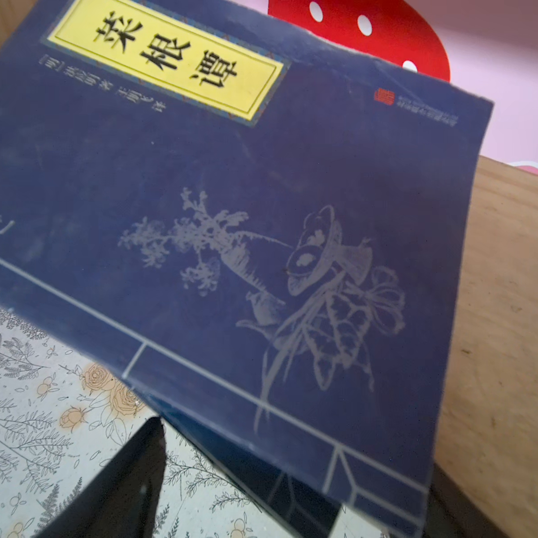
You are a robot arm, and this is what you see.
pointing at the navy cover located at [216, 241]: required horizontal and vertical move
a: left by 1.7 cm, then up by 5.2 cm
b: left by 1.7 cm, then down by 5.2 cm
a
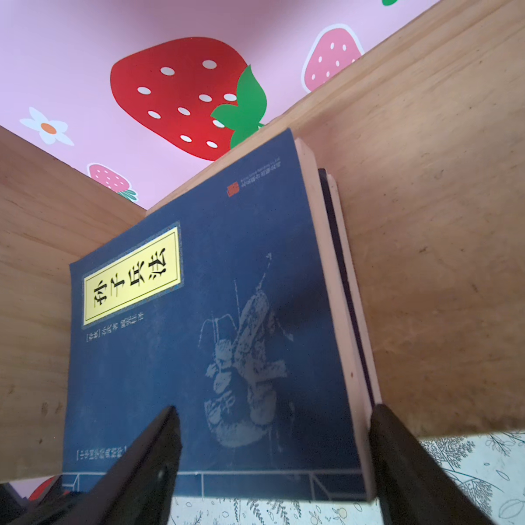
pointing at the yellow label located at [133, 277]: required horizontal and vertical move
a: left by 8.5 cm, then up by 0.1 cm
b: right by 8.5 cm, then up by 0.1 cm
a
